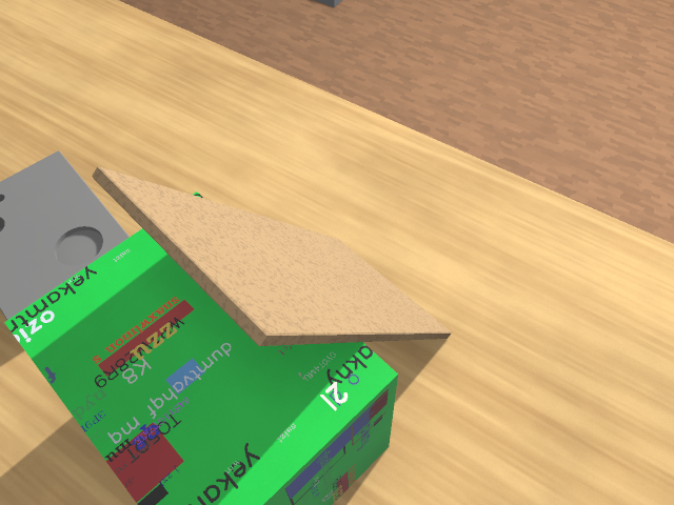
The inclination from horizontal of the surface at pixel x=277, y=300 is 54°.
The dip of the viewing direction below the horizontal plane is 56°.
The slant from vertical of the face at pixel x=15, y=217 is 90°.
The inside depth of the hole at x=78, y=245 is 0.4 cm.
